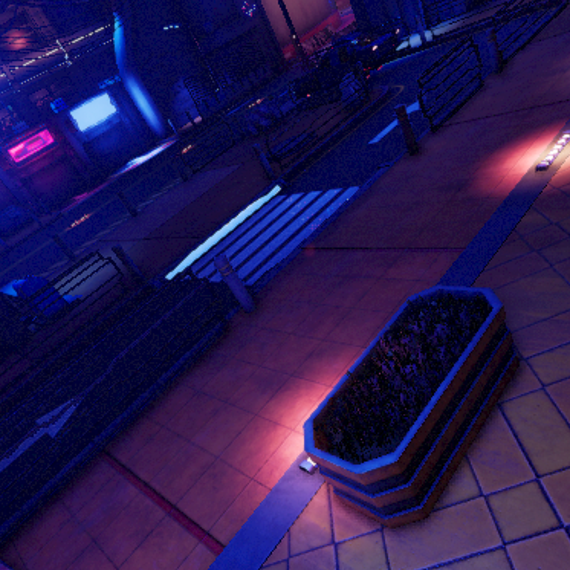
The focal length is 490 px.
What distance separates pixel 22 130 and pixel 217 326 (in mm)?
33674

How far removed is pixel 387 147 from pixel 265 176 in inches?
164

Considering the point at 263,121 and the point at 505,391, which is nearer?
the point at 505,391

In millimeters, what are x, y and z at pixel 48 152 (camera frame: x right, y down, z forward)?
(-16148, -8880, 35809)

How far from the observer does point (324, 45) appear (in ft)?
144

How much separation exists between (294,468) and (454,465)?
1712 mm

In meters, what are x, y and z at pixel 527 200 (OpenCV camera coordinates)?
(3.59, -1.21, 7.16)

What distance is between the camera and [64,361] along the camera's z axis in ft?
36.1

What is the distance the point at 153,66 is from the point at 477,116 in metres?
33.3

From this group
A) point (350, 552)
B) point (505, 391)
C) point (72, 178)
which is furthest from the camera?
point (72, 178)

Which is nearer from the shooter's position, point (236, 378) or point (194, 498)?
point (194, 498)

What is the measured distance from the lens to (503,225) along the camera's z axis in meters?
6.91

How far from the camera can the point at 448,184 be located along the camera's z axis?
897 cm

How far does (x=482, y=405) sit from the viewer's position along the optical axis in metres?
4.20

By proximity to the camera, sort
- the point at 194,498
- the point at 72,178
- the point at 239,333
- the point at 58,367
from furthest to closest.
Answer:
1. the point at 72,178
2. the point at 58,367
3. the point at 239,333
4. the point at 194,498

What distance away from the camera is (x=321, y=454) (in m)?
3.79

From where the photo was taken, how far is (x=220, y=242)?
12.9 meters

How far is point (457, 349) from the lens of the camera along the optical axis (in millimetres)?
4104

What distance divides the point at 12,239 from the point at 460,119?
93.6ft

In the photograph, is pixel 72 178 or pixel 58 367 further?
pixel 72 178

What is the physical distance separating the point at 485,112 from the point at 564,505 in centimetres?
987

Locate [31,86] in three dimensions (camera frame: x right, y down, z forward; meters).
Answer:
(-19.52, -15.10, 41.04)

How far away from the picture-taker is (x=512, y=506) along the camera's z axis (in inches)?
140
